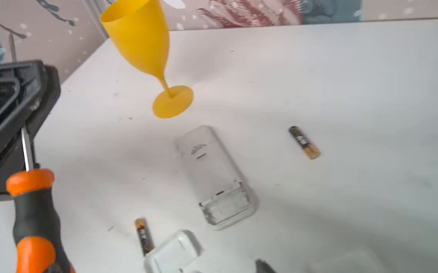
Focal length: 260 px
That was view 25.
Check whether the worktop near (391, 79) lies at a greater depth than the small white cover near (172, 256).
yep
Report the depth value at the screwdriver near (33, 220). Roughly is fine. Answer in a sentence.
It's about 10 cm away.
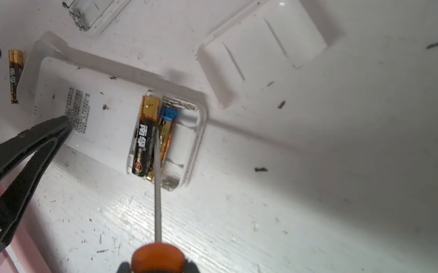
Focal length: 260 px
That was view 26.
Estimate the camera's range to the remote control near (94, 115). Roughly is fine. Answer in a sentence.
The camera is 15 cm from the remote control near (94, 115).
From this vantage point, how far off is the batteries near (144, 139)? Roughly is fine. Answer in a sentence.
The batteries near (144, 139) sit about 14 cm away.
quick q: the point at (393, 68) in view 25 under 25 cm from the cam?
nope
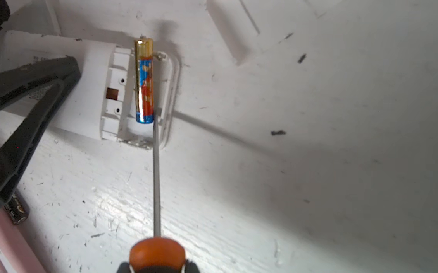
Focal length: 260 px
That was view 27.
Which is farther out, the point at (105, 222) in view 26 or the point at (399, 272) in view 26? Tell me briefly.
Probably the point at (105, 222) in view 26.
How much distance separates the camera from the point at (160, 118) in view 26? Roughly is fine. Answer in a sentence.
Its depth is about 15 cm.
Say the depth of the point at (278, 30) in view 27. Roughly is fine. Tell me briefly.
Somewhere near 13 cm.
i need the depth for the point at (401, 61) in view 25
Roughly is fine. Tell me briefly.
37 cm from the camera.
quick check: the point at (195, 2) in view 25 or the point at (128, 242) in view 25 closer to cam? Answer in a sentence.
The point at (128, 242) in view 25 is the nearer one.
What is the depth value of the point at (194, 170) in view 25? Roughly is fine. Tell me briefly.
About 32 cm from the camera.
